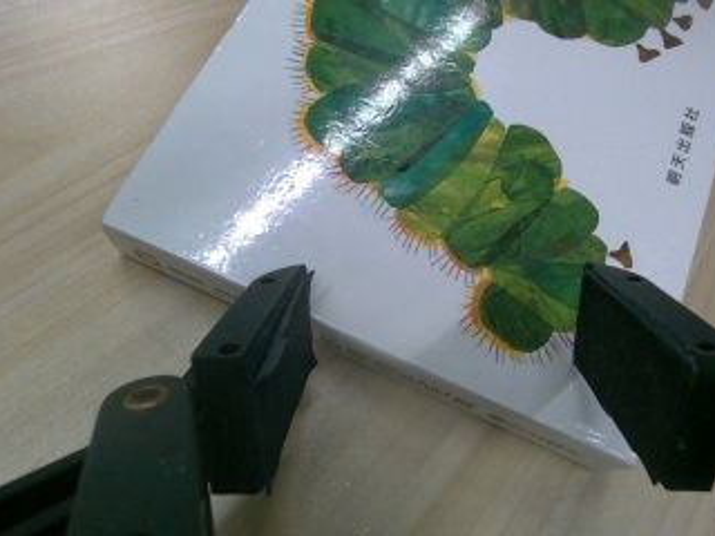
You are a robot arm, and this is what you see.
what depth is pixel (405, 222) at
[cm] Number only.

10.2

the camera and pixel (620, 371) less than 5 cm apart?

No.

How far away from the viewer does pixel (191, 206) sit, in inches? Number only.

4.1

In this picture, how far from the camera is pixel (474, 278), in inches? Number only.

3.9

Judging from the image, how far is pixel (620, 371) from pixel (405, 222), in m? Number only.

0.050

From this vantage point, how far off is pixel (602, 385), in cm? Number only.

8.4

